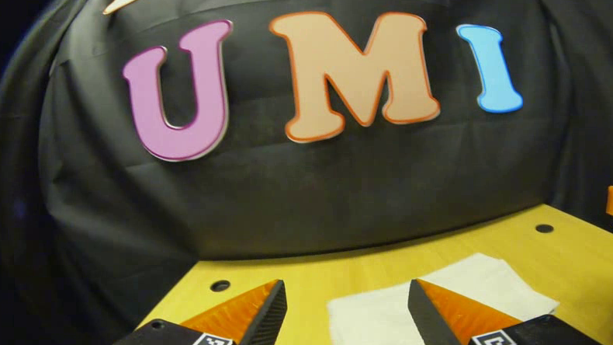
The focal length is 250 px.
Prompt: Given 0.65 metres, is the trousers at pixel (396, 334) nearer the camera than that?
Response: yes

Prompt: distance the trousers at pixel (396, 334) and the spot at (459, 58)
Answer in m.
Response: 0.630 metres

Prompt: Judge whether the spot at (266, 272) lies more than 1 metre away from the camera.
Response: no

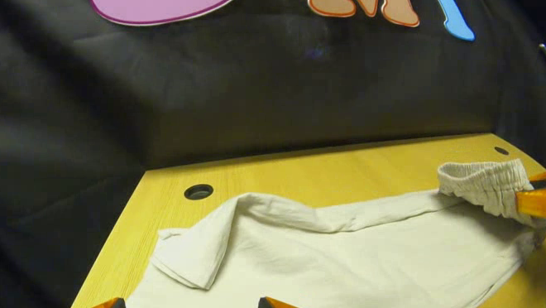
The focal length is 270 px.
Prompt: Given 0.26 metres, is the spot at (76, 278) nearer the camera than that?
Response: no

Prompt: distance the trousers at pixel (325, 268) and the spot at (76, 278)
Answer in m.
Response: 0.702 metres

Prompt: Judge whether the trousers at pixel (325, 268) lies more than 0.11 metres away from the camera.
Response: yes

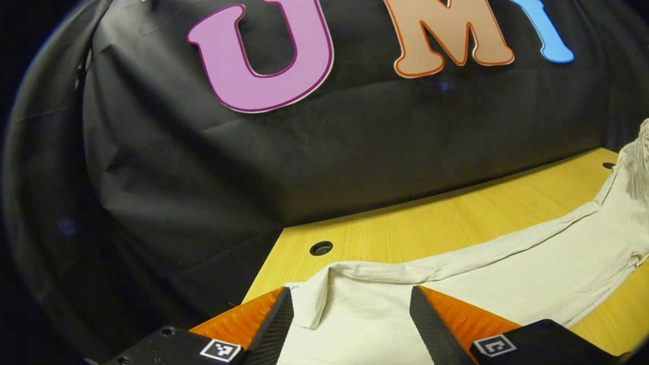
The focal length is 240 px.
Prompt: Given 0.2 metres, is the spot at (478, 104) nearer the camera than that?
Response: no

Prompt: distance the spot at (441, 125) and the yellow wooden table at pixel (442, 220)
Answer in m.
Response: 0.236 metres

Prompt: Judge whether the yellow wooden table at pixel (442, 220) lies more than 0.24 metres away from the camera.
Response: yes

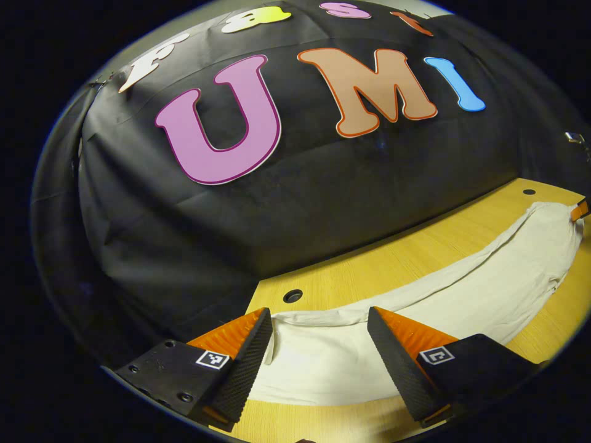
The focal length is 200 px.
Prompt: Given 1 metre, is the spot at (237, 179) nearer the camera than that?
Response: yes

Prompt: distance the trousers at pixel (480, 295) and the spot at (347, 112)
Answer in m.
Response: 0.484 metres

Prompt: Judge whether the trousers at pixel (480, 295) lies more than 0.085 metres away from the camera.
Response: yes

